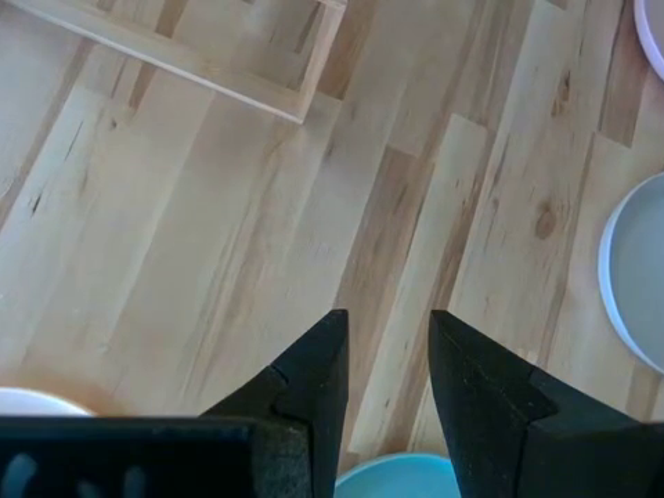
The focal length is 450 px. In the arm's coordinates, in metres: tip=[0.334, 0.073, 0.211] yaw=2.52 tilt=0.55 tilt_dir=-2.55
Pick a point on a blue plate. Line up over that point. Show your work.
Blue plate: pixel (408, 475)
Going straight down, the gripper lands at: (305, 329)
Offset right in the picture ≈ 0.077 m
Offset up in the picture ≈ -0.106 m
Picture right, in the arm's axes = (cos(yaw), sin(yaw)) = (cos(2.52), sin(2.52)) = (-0.813, 0.582)
Picture up, in the arm's axes = (-sin(yaw), cos(yaw)) = (-0.582, -0.813)
Move = offset right · picture right + offset up · picture up = 0.077 · (-0.813, 0.582) + (-0.106) · (-0.582, -0.813) = (-0.001, 0.131) m
Target = tip + move = (0.334, 0.073) + (-0.001, 0.131) = (0.333, 0.204) m
Distance to move = √((-0.001)² + 0.131²) = 0.131 m
Lined up before moving (within 0.02 m)? 0.131 ≥ 0.02, so no
